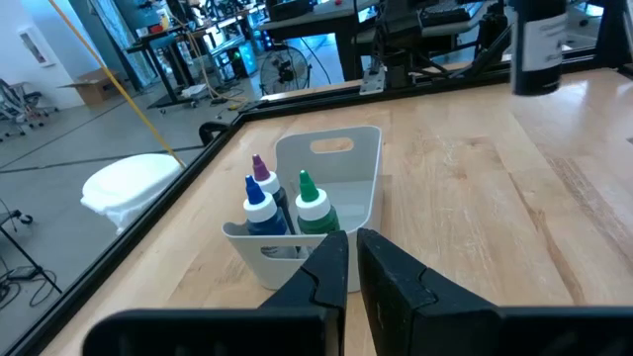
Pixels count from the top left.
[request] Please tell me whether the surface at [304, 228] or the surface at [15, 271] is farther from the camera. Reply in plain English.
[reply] Looks like the surface at [15, 271].
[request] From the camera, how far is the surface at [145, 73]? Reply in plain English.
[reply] It's about 177.4 inches away.
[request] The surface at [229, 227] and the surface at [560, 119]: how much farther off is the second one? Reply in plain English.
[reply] It's 6.8 inches farther away.
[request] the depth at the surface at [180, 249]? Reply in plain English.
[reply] 16.9 inches, roughly.
